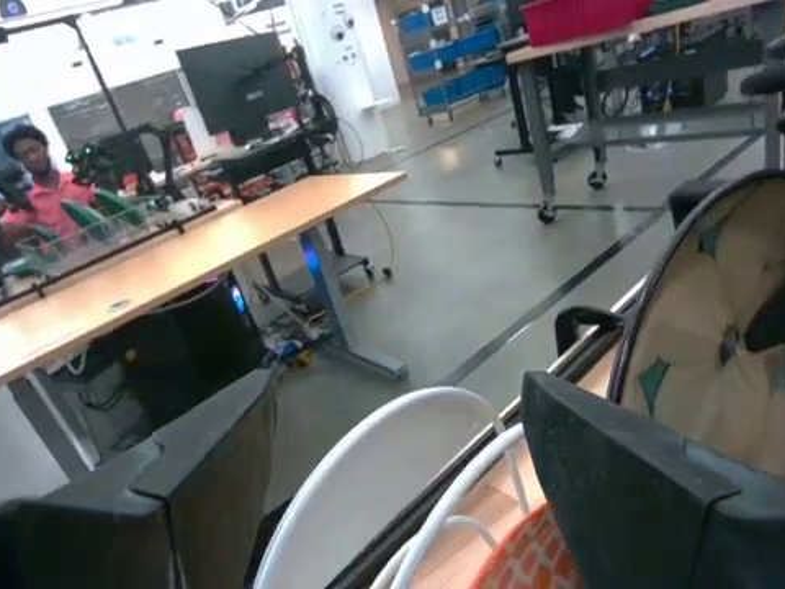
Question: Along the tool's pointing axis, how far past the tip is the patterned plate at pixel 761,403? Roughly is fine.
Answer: 14 cm

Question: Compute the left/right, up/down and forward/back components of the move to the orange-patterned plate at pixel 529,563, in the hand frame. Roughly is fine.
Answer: 6 cm to the right, 11 cm down, 6 cm forward

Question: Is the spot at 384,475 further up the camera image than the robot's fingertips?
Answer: no

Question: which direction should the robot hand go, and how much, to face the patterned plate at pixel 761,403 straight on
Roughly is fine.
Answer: 20 cm to the right, 9 cm down

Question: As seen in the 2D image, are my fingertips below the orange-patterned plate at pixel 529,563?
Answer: no

